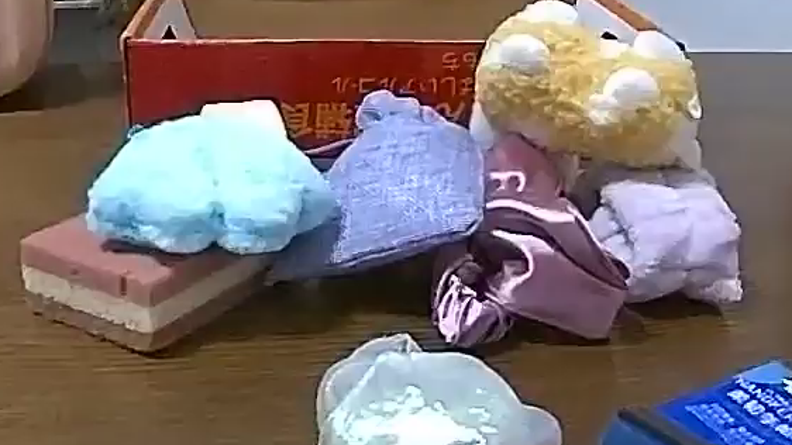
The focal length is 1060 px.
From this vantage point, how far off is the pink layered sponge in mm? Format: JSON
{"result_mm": 387}

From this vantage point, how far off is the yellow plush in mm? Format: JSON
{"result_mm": 445}

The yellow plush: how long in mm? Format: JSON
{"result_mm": 99}

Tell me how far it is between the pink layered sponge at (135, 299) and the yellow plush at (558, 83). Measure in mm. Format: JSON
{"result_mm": 202}

